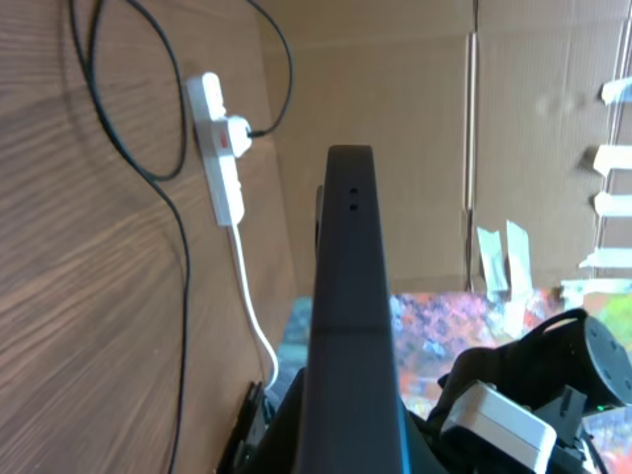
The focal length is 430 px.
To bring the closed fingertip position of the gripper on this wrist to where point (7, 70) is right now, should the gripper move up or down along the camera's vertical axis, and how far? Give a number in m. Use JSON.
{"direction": "up", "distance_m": 0.144}

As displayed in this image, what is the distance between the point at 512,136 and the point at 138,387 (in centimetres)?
84.7

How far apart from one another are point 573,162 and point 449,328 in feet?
1.651

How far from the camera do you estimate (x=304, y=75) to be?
920 mm

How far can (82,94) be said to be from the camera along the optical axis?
36.8cm

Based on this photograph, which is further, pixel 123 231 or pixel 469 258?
pixel 469 258

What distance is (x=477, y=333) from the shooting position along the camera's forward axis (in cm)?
109.9

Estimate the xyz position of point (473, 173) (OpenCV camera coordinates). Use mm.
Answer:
(355, -144, 939)

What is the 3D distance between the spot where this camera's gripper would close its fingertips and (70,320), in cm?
31.3

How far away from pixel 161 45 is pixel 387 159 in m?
0.570

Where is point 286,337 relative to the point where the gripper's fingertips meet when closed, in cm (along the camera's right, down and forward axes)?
(-8.5, 23.9, 107.7)

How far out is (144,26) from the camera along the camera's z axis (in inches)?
18.28

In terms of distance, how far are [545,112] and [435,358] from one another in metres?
0.680

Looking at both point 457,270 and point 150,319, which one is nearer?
point 150,319

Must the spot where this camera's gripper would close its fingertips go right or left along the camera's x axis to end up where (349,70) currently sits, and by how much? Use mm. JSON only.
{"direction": "right", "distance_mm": 65}

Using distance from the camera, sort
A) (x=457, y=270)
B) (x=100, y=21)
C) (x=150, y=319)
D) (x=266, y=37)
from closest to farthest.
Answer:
(x=100, y=21)
(x=150, y=319)
(x=266, y=37)
(x=457, y=270)

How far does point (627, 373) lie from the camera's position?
0.860 feet

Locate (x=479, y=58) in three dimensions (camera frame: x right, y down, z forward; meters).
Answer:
(0.337, -0.367, 0.853)

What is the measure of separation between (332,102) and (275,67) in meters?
0.139

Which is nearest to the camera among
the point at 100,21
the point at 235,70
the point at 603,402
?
the point at 603,402

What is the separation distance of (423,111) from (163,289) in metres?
0.671

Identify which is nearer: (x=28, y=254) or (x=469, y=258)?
(x=28, y=254)

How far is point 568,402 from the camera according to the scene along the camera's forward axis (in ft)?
0.757

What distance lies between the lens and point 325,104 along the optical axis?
93.3 cm

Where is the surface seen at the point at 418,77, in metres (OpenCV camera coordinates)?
(0.215, -0.337, 0.885)

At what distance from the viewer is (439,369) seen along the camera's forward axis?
1163 millimetres

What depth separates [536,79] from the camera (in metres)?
0.850
